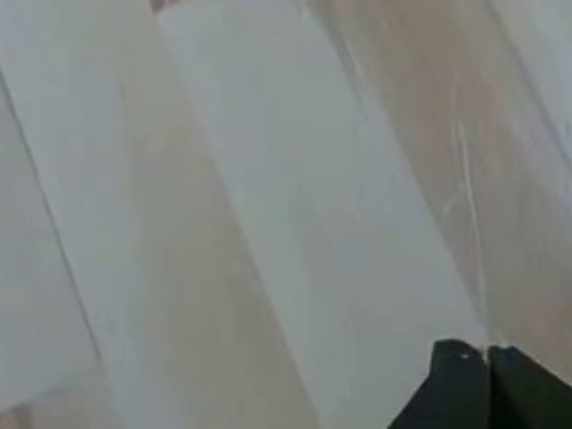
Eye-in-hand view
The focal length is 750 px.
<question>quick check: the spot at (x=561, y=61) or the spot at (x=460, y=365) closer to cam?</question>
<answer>The spot at (x=460, y=365)</answer>
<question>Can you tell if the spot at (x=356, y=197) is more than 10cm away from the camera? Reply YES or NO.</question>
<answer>YES</answer>
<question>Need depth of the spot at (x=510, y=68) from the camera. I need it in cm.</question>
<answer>17.4cm</answer>
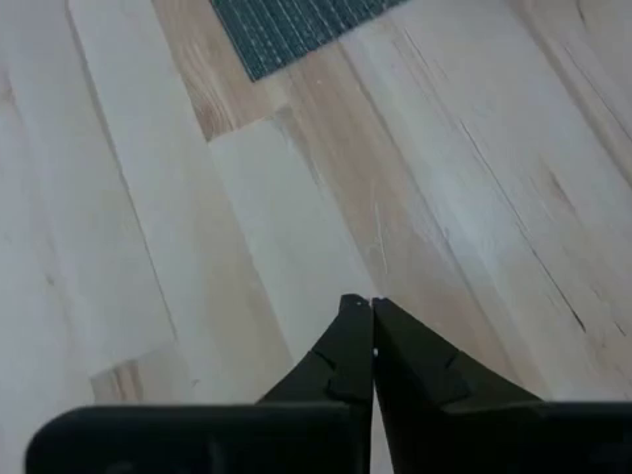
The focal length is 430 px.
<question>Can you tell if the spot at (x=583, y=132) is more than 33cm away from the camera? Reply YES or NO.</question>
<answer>NO</answer>
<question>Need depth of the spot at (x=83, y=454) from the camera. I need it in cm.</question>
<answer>3.6cm</answer>
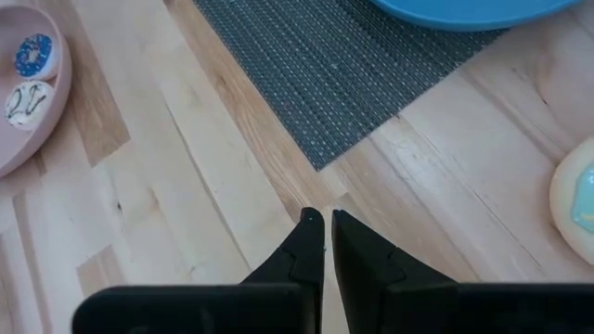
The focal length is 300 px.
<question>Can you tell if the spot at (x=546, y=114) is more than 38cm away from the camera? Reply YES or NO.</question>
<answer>NO</answer>
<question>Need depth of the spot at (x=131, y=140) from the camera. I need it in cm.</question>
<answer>25.8cm</answer>
